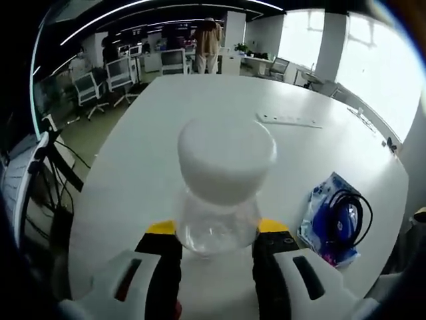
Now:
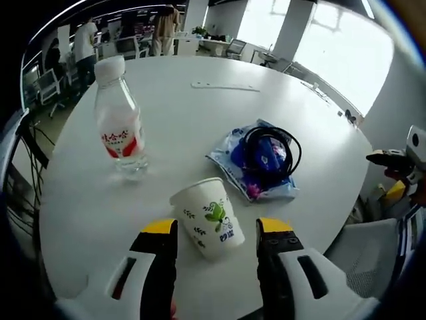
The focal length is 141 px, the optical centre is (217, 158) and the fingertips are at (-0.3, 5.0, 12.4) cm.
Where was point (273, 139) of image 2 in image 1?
[351, 204]
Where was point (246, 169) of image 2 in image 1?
[327, 241]
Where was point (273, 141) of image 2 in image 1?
[350, 206]
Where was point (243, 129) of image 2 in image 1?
[321, 188]
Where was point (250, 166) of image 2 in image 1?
[330, 237]
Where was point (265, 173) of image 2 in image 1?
[340, 243]
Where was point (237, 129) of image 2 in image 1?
[316, 187]
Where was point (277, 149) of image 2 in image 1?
[351, 213]
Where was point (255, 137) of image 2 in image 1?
[339, 204]
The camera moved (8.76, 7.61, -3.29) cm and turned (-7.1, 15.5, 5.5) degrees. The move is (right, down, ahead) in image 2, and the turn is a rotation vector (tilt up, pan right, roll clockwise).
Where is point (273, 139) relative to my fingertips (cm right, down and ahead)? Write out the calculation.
Same point in image 1: (351, 204)
Lens distortion: too large to triangulate
Estimated depth ≈ 27.2 cm
Right of the camera ≈ 11.7 cm
Down from the camera ≈ -4.1 cm
Offset = (right, down, depth) − fingertips = (11.7, -4.1, 27.2) − (-0.3, 5.0, 12.4) = (12.0, -9.1, 14.8) cm
Between the fingers? no
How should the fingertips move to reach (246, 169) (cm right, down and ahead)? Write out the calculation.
Same point in image 1: (327, 241)
Lens distortion: too large to triangulate
Estimated depth ≈ 23.0 cm
Right of the camera ≈ 4.9 cm
Down from the camera ≈ 1.7 cm
Offset = (right, down, depth) − fingertips = (4.9, 1.7, 23.0) − (-0.3, 5.0, 12.4) = (5.2, -3.3, 10.6) cm
Between the fingers? no
